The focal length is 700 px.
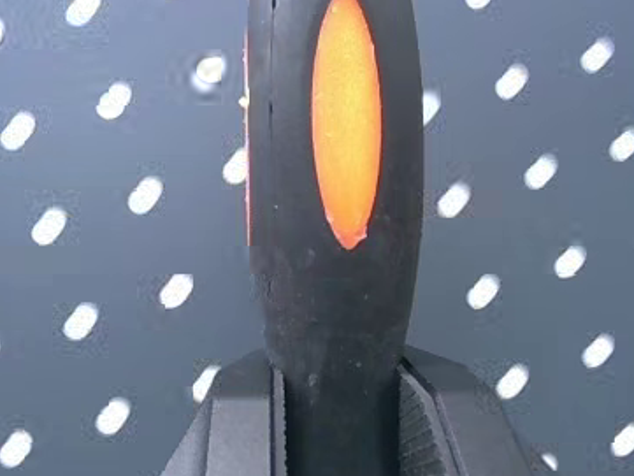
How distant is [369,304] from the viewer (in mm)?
82

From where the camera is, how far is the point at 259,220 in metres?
0.086

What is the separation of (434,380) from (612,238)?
0.104m

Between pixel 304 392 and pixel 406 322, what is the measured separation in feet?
0.052

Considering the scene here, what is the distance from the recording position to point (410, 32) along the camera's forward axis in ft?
0.294

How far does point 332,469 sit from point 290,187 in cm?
3.4

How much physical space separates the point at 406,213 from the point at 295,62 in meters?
0.022

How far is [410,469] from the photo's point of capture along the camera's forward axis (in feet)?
0.263

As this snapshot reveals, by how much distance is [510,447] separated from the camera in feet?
0.233

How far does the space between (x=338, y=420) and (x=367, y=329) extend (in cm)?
1.2

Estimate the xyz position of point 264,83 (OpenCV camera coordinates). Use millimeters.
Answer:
(-7, -19, 86)

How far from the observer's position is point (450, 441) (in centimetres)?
7.1

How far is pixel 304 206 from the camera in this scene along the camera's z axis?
8.2 cm

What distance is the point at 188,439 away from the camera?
71 mm

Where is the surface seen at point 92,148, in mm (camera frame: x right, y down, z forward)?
(-51, -20, 158)

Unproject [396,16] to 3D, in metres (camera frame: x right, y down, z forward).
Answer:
(0.009, -0.027, 0.088)

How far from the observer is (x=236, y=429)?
0.070 metres
